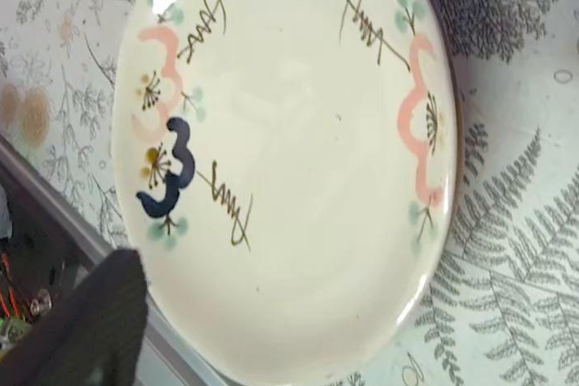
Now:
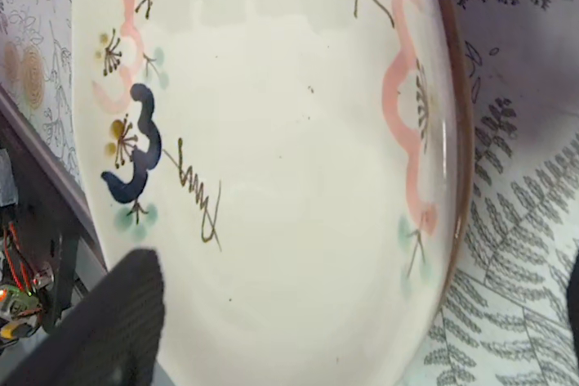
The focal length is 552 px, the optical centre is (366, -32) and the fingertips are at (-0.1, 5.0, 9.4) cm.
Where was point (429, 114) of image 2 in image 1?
[438, 127]
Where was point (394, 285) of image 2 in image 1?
[405, 251]
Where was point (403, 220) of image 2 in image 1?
[413, 204]
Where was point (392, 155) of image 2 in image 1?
[404, 160]
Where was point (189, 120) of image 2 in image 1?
[224, 145]
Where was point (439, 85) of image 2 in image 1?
[446, 108]
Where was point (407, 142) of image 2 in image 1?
[417, 150]
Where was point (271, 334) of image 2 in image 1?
[294, 309]
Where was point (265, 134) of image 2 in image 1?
[295, 153]
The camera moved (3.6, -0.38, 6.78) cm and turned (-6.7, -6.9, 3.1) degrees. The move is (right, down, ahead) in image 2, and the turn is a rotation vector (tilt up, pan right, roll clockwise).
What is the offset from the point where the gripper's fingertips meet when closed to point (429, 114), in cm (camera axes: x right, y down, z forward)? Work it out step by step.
Same point in image 1: (438, 127)
Lens distortion: small
Without the rotation = (438, 127) rotated by (6.7, 6.9, -3.1) degrees = (511, 56)
Shift in x = 511 - 429 = 82 px
Pixels from centre = 511 - 366 = 145 px
Depth = (focal length * move right - pixels from centre * move ahead) / shift = (552 * 3.6 - 145 * 6.78) / 82 = (1987.2 - 983.1) / 82 = 1004.1 / 82 = 12.2 cm
Right of the camera: about 1.4 cm
Down from the camera: about 3.0 cm
Offset = (right, down, depth) - fingertips = (1.4, 3.0, 12.2) - (-0.1, 5.0, 9.4) = (1.5, -2.0, 2.8) cm
Would closing now pinch that exact spot? no
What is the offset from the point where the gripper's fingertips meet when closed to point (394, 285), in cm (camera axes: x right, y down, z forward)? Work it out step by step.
Same point in image 1: (405, 251)
Lens distortion: small
Without the rotation = (405, 251) rotated by (6.7, 6.9, -3.1) degrees = (482, 174)
Shift in y = 174 - 285 = -111 px
Pixels from centre = 174 - (-32) = 206 px
Depth = (focal length * move down - pixels from centre * move ahead) / shift = (552 * (-0.38) - 206 * 6.78) / (-111) = (-209.76 - 1396.68) / (-111) = -1606.44 / (-111) = 14.5 cm
Right of the camera: about 0.7 cm
Down from the camera: about 7.8 cm
Offset = (right, down, depth) - fingertips = (0.7, 7.8, 14.5) - (-0.1, 5.0, 9.4) = (0.8, 2.8, 5.1) cm
Would closing now pinch that exact spot? no
